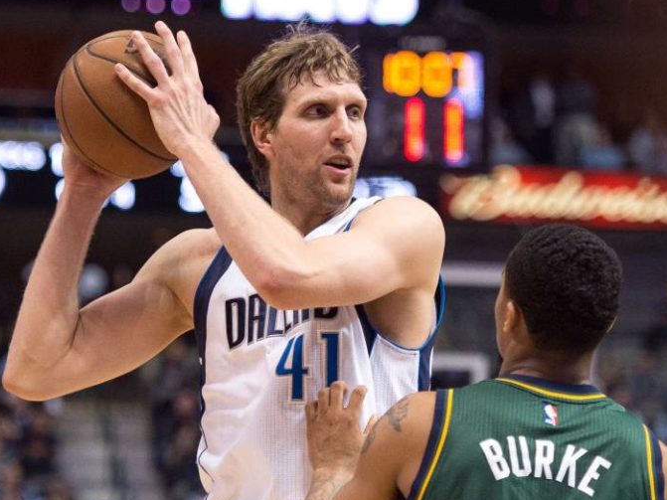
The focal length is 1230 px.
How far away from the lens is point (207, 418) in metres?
3.14

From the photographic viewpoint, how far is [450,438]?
2.39m

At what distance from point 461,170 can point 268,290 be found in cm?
649

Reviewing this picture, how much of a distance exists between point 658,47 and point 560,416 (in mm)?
15704

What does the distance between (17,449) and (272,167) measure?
28.3 feet

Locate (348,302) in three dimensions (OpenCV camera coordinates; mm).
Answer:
(34, 119, 2781)

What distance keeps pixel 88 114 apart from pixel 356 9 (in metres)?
7.03

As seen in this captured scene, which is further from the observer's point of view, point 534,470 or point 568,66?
point 568,66

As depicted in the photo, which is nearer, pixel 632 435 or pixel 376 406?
pixel 632 435

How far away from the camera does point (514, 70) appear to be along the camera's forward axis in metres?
18.4

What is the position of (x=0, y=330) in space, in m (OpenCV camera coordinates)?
(-3.51, 0.85, 12.97)

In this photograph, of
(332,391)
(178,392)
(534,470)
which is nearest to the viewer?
(534,470)

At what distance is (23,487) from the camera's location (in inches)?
416

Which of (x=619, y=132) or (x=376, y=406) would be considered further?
(x=619, y=132)

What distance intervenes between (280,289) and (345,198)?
557mm

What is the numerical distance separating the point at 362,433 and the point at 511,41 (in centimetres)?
1497

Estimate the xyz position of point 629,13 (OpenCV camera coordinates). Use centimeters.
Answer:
(393, -314, 1625)

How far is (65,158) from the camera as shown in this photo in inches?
134

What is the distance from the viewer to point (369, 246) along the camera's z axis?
282cm

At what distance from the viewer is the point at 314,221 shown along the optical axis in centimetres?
321

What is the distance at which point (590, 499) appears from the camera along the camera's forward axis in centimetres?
239

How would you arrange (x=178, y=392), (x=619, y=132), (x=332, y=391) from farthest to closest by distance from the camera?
(x=619, y=132) → (x=178, y=392) → (x=332, y=391)

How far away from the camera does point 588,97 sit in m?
15.6
